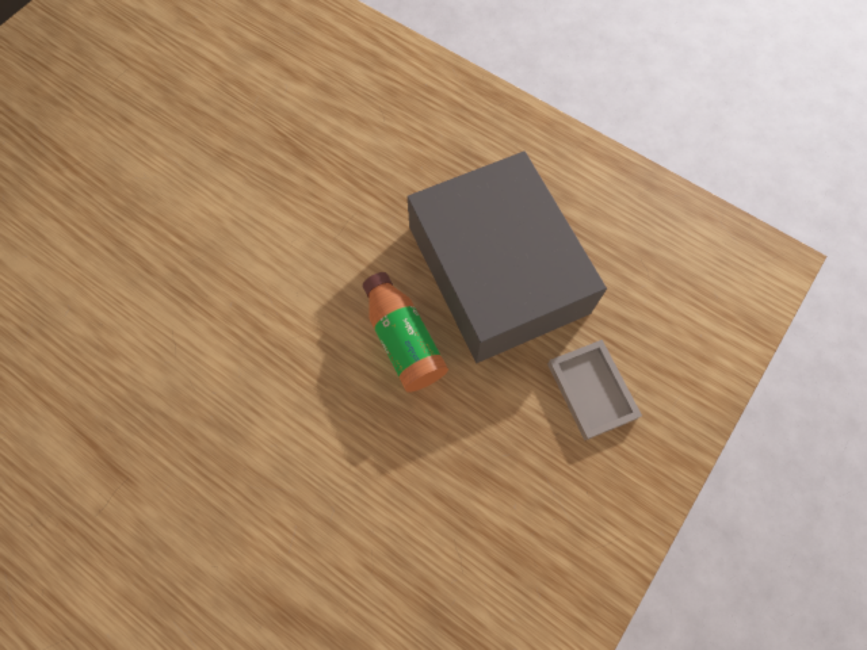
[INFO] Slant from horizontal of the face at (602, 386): 0 deg
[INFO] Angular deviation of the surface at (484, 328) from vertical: 89 deg
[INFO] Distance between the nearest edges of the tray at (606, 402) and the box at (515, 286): 3.1 centimeters
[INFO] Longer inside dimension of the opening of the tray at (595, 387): 7.4 centimeters
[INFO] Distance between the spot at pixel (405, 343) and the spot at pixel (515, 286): 12.1 centimeters
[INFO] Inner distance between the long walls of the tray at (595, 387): 4.7 centimeters
